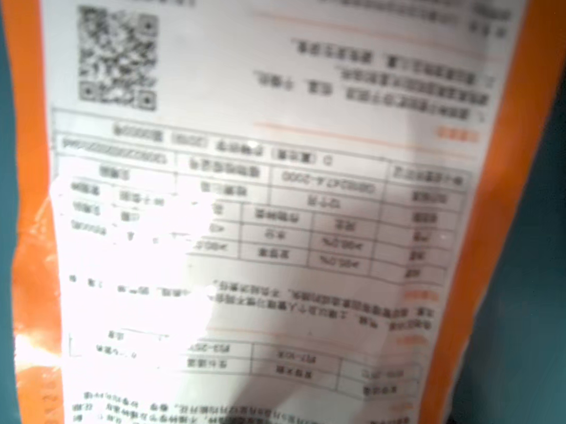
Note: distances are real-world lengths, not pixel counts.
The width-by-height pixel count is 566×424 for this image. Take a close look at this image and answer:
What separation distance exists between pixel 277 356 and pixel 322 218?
34mm

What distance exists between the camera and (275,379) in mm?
84

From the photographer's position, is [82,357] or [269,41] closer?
[269,41]

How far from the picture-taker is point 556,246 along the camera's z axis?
7.8 centimetres

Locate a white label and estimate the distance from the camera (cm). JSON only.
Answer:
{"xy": [269, 205], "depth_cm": 7.4}

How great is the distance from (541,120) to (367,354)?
6.3 cm

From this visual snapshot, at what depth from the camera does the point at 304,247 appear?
7.6cm

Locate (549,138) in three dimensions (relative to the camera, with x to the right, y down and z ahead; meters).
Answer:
(0.060, -0.016, 0.074)

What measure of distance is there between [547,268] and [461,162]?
3.7 cm

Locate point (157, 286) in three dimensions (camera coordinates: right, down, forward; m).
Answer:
(-0.027, 0.016, 0.082)

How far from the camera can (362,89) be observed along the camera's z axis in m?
0.07

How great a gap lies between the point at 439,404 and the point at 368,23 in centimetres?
8.2

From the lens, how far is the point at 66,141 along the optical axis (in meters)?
0.08

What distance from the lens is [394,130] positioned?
2.66 inches

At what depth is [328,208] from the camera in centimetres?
7.3

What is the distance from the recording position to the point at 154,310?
0.274ft
